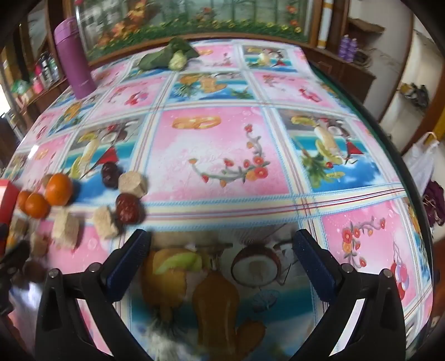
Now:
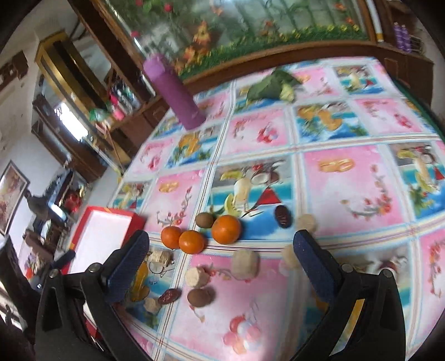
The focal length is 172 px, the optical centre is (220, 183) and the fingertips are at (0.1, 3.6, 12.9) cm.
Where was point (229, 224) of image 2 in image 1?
[59, 184]
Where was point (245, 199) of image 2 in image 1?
[89, 160]
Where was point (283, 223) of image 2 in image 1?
[107, 182]
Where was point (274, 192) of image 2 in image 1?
[116, 150]
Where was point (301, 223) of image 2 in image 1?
[123, 183]
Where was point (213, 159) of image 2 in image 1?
[81, 123]
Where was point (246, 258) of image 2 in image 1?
[62, 221]
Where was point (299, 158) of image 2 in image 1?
[156, 116]
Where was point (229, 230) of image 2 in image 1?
[56, 190]
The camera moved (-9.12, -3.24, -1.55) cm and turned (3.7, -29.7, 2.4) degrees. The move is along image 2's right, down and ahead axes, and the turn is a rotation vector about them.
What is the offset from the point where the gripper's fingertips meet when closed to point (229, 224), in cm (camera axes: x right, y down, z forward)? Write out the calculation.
Same point in image 1: (59, 184)
Lens distortion: too large to triangulate
Depth by eye ≈ 18.9 cm
Right of the camera = (x − centre x) × depth / focal length = (229 − 220) × 18.9 / 172 = 1.0 cm
Down from the camera = (y − centre y) × depth / focal length = (224 − 183) × 18.9 / 172 = 4.5 cm
Offset = (right, down, depth) − fingertips = (1.0, 4.5, 18.9) − (0.1, 3.6, 12.9) = (0.9, 0.9, 6.0) cm
If I closed now, would that point be between the fingertips? no
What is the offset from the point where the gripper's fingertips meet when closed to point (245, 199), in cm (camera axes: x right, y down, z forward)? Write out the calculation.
Same point in image 1: (89, 160)
Lens distortion: too large to triangulate
Depth by eye ≈ 23.0 cm
Right of the camera = (x − centre x) × depth / focal length = (245 − 220) × 23.0 / 172 = 3.3 cm
Down from the camera = (y − centre y) × depth / focal length = (199 − 183) × 23.0 / 172 = 2.1 cm
Offset = (right, down, depth) − fingertips = (3.3, 2.1, 23.0) − (0.1, 3.6, 12.9) = (3.2, -1.5, 10.1) cm
If I closed now, would that point be between the fingertips? no
